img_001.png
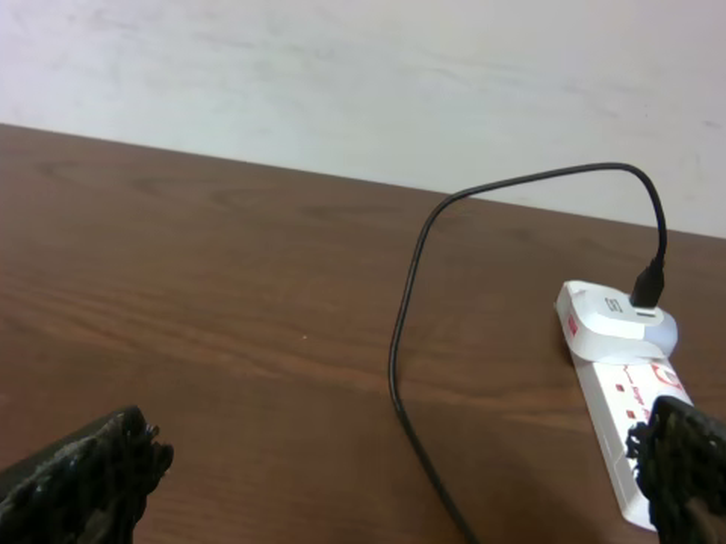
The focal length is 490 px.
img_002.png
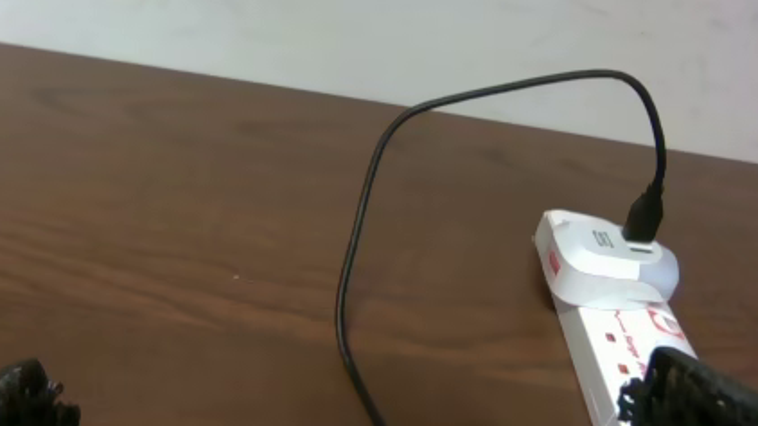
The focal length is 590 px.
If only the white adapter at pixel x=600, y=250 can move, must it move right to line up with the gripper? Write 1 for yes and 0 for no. 0
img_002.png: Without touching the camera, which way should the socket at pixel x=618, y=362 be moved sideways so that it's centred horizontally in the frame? Left
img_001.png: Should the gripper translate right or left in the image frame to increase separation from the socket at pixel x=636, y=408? Left
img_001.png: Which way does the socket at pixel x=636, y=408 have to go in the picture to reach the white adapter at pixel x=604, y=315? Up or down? Up
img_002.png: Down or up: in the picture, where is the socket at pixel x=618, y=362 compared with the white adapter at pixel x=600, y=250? Down
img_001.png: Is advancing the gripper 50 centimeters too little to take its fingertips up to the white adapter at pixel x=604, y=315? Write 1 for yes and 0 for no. 0
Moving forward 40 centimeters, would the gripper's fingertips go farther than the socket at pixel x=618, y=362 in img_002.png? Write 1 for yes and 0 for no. 1
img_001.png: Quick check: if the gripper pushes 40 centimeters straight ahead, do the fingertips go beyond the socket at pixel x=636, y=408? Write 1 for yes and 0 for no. 1
